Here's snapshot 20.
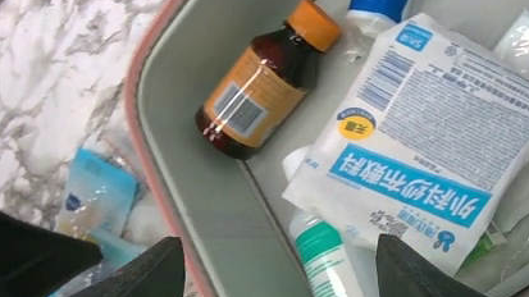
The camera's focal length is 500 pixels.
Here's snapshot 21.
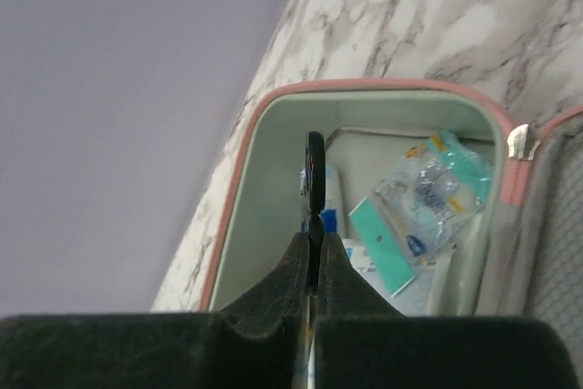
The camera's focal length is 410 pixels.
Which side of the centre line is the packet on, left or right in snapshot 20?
Right
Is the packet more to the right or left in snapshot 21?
Right
